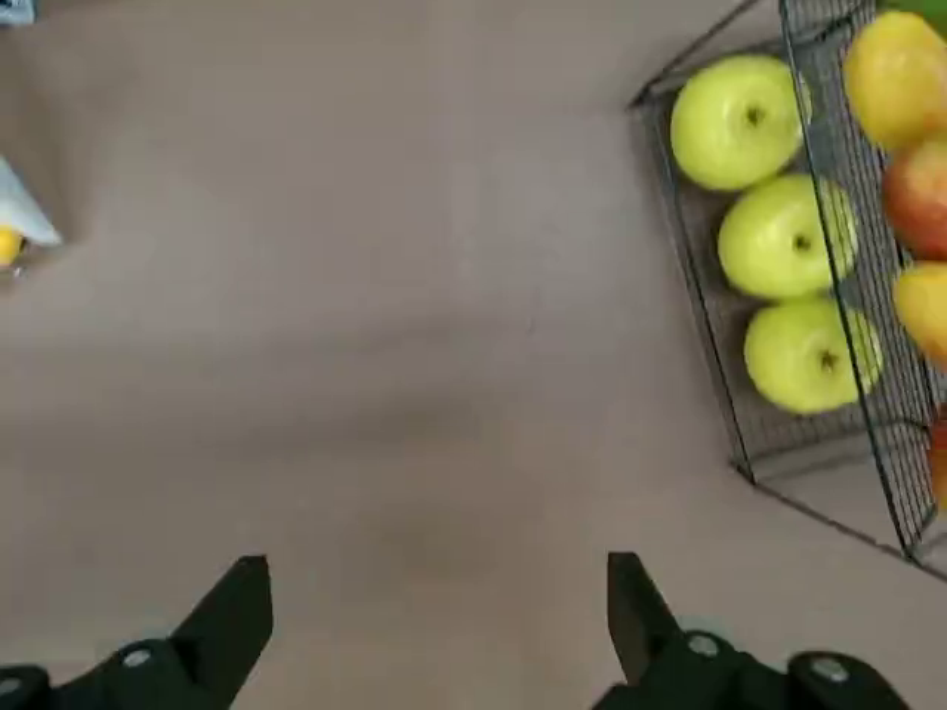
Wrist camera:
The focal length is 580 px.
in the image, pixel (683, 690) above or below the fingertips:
Below.
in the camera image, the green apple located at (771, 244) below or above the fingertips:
Above.
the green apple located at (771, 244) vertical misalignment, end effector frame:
11 cm up.
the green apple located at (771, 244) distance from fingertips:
45 cm.
